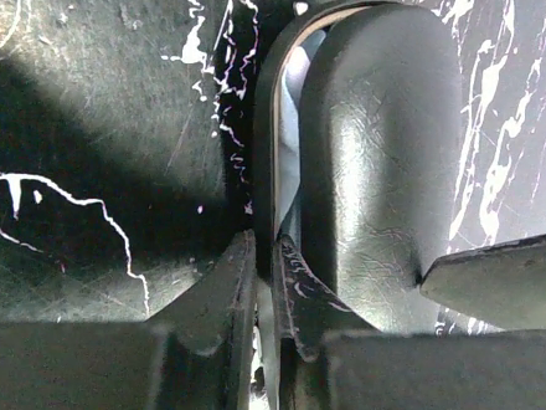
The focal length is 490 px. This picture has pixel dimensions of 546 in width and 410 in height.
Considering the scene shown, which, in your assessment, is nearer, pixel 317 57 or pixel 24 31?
pixel 24 31

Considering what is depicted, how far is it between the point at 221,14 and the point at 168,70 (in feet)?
0.066

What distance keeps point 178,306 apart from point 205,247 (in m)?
0.055

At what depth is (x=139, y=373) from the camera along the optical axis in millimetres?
42

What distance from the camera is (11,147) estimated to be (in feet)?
0.328

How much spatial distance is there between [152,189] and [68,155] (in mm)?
24

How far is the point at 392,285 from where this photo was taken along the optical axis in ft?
0.480

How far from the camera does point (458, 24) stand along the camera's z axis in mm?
186

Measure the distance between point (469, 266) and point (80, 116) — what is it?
10.8 cm

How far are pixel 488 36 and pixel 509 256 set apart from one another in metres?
0.117

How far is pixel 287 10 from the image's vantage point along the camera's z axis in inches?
5.21

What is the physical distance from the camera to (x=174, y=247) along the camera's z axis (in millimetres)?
137

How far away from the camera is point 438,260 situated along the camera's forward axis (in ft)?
0.465

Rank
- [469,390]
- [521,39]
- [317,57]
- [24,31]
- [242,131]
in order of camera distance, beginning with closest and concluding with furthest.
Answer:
[469,390], [24,31], [317,57], [242,131], [521,39]

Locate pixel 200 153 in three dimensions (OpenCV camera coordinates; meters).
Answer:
(-0.020, -0.014, 0.131)

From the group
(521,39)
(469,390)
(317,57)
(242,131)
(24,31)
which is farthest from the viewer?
(521,39)

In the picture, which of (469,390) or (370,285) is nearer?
(469,390)

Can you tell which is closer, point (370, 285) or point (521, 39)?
point (370, 285)

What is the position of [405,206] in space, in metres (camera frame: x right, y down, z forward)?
(0.038, 0.000, 0.138)

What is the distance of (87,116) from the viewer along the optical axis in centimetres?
10.8

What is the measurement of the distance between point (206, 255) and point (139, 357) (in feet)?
0.344

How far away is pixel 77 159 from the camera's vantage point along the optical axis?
11.0 cm

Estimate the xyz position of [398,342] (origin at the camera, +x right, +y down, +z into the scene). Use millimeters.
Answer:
(10, 11, 40)
